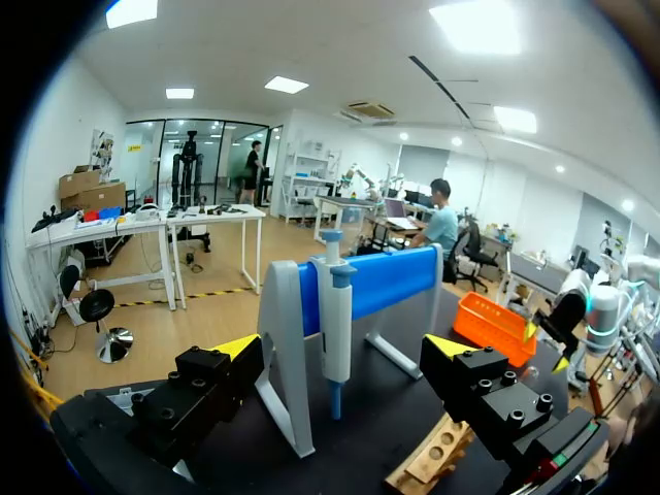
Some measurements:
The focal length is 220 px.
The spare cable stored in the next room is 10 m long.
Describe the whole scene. A wide-angle view shows a bright room with white walls, a wooden-look floor and several work tables. In front, two black gripper fingers with yellow tips reach over a dark table holding a rack, an orange basket and a wooden block with holes. Further back, one person sits at a desk with a laptop, another stands near the glass doors, and robot arms are visible on the right.
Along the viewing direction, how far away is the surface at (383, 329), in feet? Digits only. 1.8
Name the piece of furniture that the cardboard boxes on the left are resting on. The cardboard boxes are on a white table.
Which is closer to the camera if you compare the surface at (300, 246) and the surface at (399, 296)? surface at (399, 296)
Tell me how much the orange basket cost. Can't tell from the photo.
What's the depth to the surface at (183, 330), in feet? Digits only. 4.1
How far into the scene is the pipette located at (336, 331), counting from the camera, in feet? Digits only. 0.6
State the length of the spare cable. 10 m
